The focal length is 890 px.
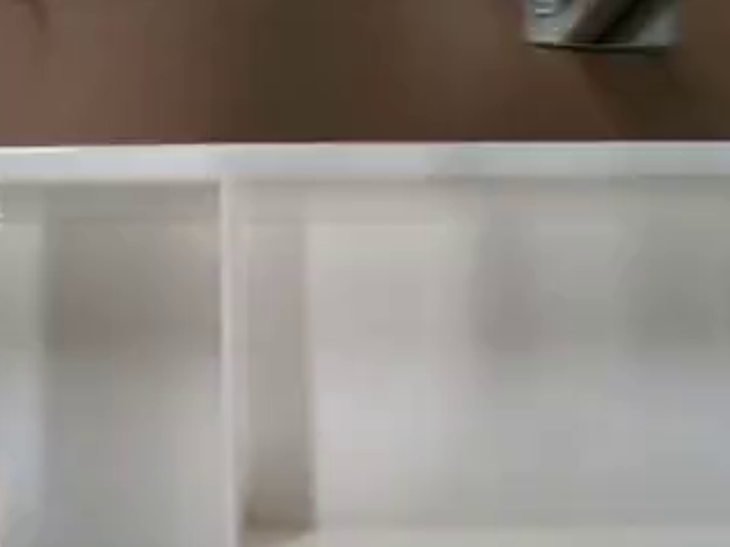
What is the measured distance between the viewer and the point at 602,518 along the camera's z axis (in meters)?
0.199

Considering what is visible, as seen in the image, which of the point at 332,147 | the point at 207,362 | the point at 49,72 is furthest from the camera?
the point at 49,72

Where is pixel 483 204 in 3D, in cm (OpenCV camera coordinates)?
(2.6, -1.5, 20.5)

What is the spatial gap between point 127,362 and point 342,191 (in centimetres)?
6.2

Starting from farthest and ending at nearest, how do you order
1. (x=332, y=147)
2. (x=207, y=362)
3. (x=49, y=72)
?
(x=49, y=72)
(x=207, y=362)
(x=332, y=147)

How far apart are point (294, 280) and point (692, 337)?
9.2 centimetres

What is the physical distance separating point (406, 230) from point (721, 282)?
73 millimetres

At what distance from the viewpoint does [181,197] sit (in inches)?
6.99

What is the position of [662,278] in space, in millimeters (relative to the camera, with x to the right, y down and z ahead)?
(67, 2, 210)

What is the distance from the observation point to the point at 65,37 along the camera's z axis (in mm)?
460

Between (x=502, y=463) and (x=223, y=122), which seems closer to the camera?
(x=502, y=463)

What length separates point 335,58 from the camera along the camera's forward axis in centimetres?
47.6

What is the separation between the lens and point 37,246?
198mm

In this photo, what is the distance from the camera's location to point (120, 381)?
0.194 m

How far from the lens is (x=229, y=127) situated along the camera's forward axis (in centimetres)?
46.2

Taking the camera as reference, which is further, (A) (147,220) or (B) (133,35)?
(B) (133,35)

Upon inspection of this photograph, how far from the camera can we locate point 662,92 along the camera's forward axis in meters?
0.495

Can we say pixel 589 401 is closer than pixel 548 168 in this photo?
No

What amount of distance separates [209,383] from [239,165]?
2.20 inches

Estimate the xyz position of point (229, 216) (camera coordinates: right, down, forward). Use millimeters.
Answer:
(-28, -11, 182)

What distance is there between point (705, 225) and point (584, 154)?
50 millimetres

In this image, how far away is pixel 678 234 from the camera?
21.1 cm

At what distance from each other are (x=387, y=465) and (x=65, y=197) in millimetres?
90
